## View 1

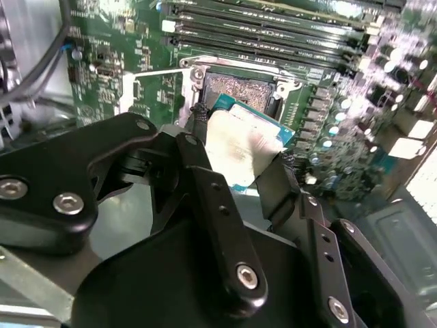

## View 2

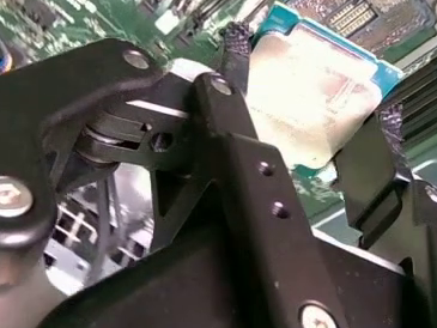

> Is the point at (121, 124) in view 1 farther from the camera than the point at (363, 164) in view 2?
No.
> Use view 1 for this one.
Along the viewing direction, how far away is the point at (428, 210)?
About 21.7 cm.
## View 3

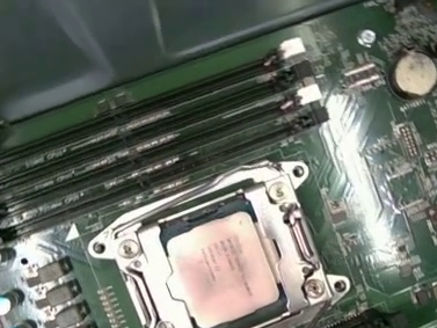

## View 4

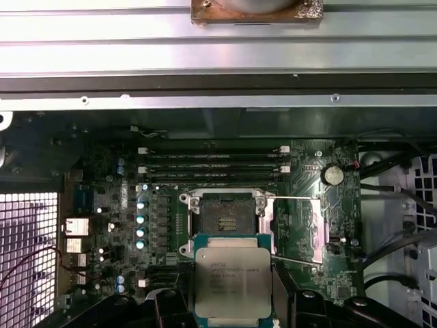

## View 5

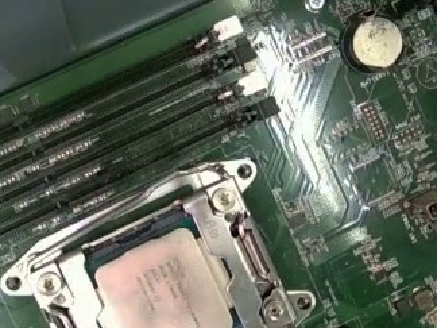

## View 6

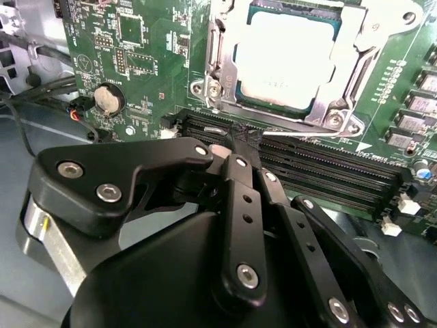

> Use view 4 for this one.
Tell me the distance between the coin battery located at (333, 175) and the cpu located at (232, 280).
About 18.5 cm.
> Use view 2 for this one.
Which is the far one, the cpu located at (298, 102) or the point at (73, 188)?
The cpu located at (298, 102).
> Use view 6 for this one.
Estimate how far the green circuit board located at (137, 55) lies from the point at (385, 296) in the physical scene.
About 17.1 cm.
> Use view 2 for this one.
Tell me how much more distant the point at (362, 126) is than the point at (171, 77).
About 3.2 cm.
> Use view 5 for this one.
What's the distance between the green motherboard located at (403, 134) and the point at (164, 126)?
About 9.5 cm.
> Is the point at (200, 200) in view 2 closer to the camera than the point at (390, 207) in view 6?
Yes.
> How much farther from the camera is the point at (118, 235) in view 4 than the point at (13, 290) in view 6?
16.3 cm.
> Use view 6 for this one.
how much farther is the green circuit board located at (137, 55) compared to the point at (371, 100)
About 3.0 cm.
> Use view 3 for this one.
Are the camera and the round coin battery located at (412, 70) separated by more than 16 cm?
Yes.
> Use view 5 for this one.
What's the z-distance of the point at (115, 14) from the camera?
About 15.4 cm.
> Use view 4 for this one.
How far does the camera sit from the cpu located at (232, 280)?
About 15.1 cm.
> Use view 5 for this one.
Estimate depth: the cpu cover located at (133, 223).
About 19.0 cm.
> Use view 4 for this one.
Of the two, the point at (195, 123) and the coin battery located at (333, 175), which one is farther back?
The coin battery located at (333, 175).
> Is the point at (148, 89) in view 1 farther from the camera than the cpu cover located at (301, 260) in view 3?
Yes.
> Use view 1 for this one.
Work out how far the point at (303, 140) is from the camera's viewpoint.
About 25.3 cm.
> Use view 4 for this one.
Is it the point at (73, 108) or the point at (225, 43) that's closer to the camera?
The point at (73, 108).
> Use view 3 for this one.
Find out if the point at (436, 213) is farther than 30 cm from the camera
No.
